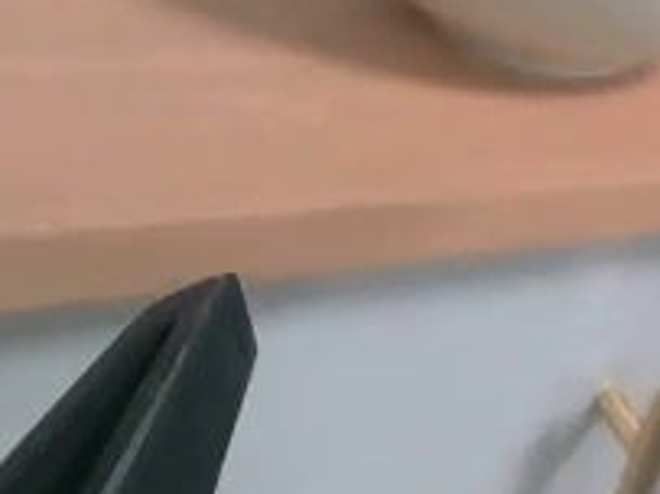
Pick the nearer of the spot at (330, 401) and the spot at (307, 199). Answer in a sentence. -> Comparing how far the spot at (330, 401) and the spot at (307, 199) are from the camera, the nearer is the spot at (307, 199).
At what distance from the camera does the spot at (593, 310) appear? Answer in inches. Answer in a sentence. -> The spot at (593, 310) is at a depth of 11.3 in.
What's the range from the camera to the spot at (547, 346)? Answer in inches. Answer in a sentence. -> The z-distance from the camera to the spot at (547, 346) is 11.3 in.
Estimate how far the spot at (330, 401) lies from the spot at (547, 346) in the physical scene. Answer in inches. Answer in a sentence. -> The spot at (547, 346) and the spot at (330, 401) are 2.5 in apart.
